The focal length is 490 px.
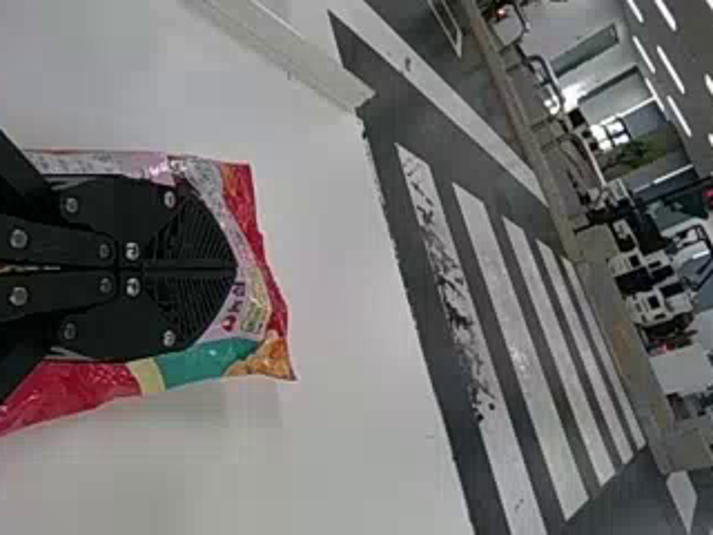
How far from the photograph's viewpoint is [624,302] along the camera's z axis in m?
7.909

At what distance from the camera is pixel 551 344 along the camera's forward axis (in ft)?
12.388

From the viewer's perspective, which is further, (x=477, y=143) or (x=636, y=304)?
(x=636, y=304)

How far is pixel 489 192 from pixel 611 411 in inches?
96.19

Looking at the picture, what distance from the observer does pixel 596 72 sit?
1299.1 cm

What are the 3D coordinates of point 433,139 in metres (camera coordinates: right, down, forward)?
(0.567, -0.940, 3.520)

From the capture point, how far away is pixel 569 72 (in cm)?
1328.3

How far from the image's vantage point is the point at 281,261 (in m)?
0.449

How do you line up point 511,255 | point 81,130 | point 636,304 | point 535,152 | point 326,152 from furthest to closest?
point 636,304, point 535,152, point 511,255, point 326,152, point 81,130

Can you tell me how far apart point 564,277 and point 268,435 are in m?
5.443

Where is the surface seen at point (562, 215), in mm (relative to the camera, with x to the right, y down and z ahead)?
(2699, -685, 6189)

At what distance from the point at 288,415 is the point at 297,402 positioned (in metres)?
0.016

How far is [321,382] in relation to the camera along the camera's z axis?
42.4cm

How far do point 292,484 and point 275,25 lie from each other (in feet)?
1.592

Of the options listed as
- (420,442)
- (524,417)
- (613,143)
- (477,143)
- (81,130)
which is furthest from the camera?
(613,143)

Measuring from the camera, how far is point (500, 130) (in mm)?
5764

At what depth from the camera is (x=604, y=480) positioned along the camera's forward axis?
349.6 cm

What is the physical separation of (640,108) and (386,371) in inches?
596.92

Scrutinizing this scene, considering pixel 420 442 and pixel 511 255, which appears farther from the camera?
pixel 511 255

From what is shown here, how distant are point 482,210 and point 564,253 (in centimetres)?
268.3

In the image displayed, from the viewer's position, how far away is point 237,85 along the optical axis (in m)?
0.506

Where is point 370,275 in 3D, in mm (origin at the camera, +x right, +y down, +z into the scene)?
(17, 9, 558)

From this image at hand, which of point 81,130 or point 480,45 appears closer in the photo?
point 81,130
